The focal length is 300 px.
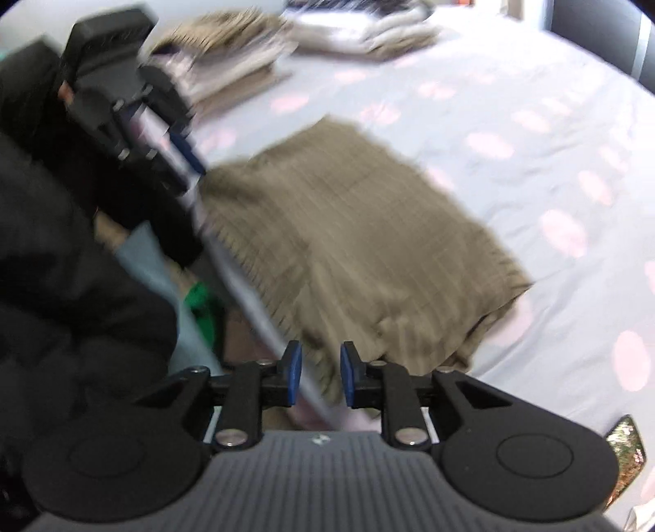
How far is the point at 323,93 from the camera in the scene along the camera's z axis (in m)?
0.51

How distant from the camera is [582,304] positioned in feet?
0.81

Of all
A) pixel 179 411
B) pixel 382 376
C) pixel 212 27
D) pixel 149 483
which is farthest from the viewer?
pixel 212 27

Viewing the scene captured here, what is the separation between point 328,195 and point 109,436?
11.48 inches

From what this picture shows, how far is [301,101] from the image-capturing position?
1.640ft

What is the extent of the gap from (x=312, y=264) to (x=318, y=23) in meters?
0.63

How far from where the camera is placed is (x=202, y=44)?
0.39 m

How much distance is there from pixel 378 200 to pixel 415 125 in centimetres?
21.8

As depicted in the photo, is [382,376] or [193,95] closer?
[382,376]

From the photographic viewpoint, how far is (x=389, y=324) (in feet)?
0.76

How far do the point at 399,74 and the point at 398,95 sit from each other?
10.6 centimetres

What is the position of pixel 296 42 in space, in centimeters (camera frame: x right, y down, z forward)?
(-8.2, -62.2, 63.0)

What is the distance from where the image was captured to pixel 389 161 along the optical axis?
1.075 feet

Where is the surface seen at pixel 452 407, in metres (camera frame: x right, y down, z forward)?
(0.031, 0.032, 0.067)

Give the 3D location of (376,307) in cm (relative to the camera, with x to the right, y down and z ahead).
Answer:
(3.8, 2.2, 23.6)

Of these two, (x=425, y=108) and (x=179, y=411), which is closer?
(x=179, y=411)

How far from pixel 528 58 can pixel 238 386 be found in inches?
40.80

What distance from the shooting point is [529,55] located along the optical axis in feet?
1.91

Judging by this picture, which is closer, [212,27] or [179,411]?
[179,411]

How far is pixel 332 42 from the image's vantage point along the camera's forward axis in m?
0.55

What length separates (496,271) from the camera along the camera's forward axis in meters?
0.23

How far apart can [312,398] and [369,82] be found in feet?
1.82

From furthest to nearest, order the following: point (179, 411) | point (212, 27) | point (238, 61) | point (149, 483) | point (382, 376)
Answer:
point (238, 61) > point (212, 27) > point (382, 376) > point (179, 411) > point (149, 483)
